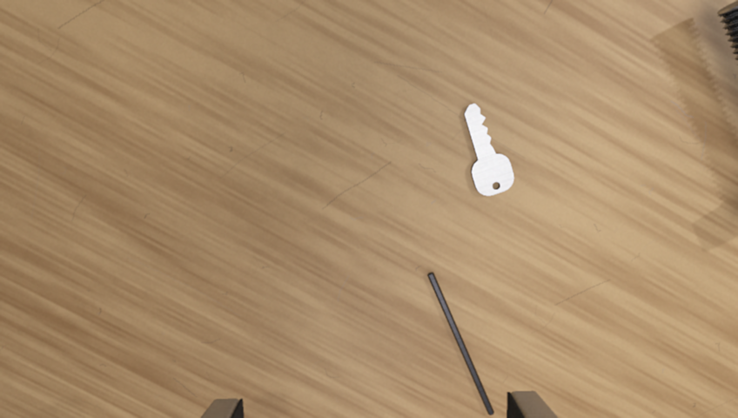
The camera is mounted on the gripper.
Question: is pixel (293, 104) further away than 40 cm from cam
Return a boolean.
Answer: false

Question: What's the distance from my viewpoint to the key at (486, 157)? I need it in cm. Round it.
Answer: 20 cm

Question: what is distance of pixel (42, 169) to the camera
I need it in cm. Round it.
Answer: 21 cm

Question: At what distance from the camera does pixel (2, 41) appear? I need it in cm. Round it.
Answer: 20 cm

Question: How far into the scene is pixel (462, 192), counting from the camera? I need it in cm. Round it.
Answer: 21 cm

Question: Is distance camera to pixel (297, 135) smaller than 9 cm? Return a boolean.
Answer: false

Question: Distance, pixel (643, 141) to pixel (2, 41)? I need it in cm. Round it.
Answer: 30 cm

